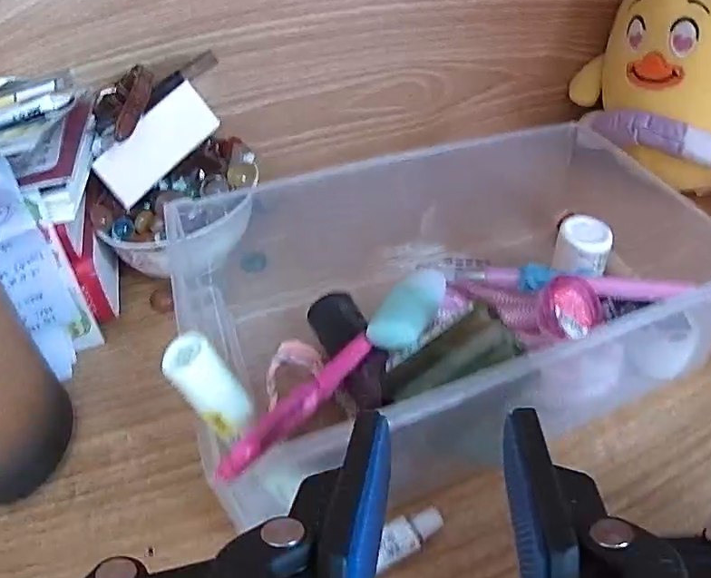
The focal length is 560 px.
<question>Estimate how far from the lens point (529,5) is. Tell me briefly.</question>
<answer>38.8 cm, roughly.</answer>
<question>Of point (287,194) and point (491,489), which is a longer way from the camera? Answer in a sentence.</question>
<answer>My answer is point (287,194).</answer>
<question>How far is point (27,47) from me, looking through this camera? Tell me briefly.</question>
<answer>29.0 cm or so.</answer>
<question>How far off is point (268,214) from whoever took this picture? Tell me briefly.</question>
<answer>Looks like 29.5 cm.</answer>
<question>What's nearer the camera in this picture, point (101,30) or point (428,54)? Tell me briefly.</question>
<answer>Should be point (101,30).</answer>
